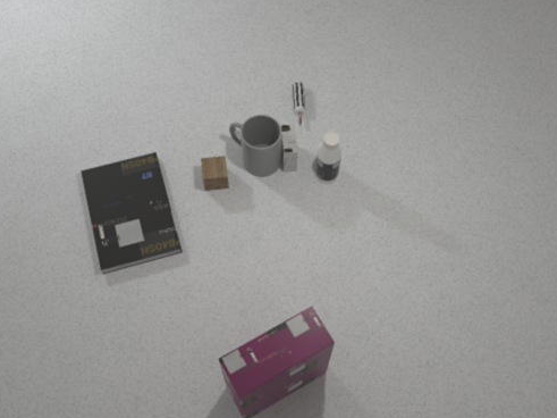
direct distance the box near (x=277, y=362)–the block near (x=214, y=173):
0.47 m.
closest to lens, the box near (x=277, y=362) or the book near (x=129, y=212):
The box.
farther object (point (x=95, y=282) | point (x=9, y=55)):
Point (x=9, y=55).
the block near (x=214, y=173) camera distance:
1.38 m.
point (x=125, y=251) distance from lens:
1.33 m.
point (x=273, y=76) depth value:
1.55 m.
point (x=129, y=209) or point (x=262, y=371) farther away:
Point (x=129, y=209).
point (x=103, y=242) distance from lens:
1.34 m.
